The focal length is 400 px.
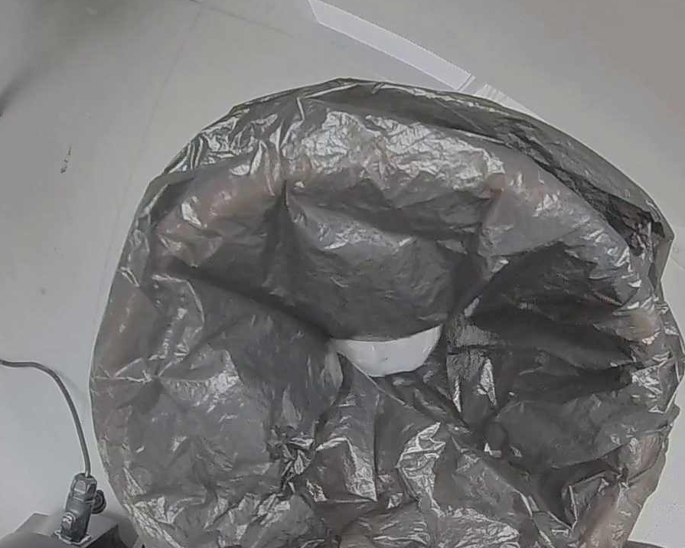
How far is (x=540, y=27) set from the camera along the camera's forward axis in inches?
12.58

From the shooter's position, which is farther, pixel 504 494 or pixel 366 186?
pixel 504 494

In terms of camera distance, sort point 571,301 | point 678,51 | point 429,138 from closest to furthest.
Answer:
point 429,138, point 571,301, point 678,51

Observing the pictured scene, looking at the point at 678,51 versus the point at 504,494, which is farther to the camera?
the point at 678,51

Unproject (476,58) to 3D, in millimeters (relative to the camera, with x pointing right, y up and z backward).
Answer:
(111, 198, -331)

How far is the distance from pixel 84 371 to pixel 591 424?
0.480 metres

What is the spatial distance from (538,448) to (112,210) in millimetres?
411

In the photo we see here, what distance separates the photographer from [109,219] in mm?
377

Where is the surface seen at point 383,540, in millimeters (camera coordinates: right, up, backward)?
(15, -116, -149)

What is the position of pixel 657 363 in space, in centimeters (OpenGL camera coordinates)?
(11.6, -2.9, -11.6)

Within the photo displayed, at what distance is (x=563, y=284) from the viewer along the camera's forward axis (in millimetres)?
129

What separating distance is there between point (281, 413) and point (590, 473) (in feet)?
0.449

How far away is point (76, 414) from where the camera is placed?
40.6 centimetres

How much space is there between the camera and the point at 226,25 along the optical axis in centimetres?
34.2

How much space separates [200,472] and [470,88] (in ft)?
1.160

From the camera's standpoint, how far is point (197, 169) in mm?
127

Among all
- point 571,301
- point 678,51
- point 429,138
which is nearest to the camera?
point 429,138

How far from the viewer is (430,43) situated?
0.332 meters

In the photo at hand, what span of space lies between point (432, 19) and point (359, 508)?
15.02 inches

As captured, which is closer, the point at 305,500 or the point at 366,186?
the point at 366,186

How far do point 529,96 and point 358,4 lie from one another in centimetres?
17.3

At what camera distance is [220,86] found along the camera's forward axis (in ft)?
1.153

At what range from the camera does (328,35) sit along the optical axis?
1.110ft
